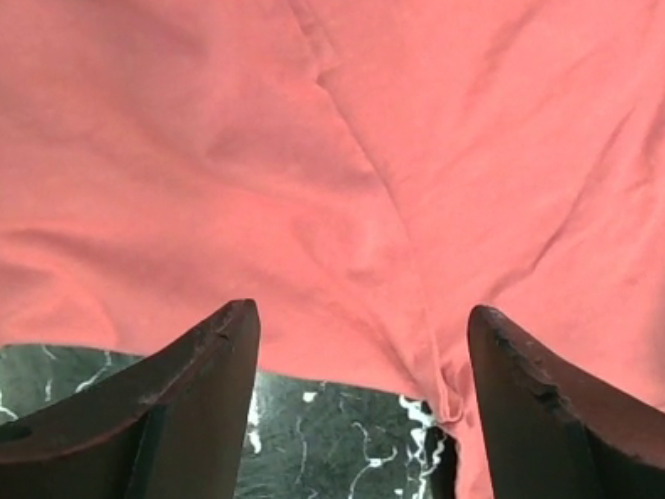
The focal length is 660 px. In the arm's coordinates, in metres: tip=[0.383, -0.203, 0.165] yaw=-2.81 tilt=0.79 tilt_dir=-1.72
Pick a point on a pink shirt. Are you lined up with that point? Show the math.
Pink shirt: at (420, 81)
Where the gripper would land if lowered vertically: (223, 224)
Gap right in the image ~ 0.094 m
Gap up in the image ~ 0.062 m
Image right, in the arm's axes = (cos(yaw), sin(yaw)) = (cos(-2.81), sin(-2.81)) = (-0.946, -0.326)
Image up, in the arm's axes = (-sin(yaw), cos(yaw)) = (0.326, -0.946)
Move = gap right * image right + gap up * image up = 0.094 * (-0.946, -0.326) + 0.062 * (0.326, -0.946) = (-0.069, -0.089) m
Target = tip + move = (0.383, -0.203) + (-0.069, -0.089) = (0.314, -0.292) m
Distance to move = sqrt((-0.069)**2 + (-0.089)**2) = 0.113 m
Lined up (within 0.02 m)? 0.113 >= 0.02, so no
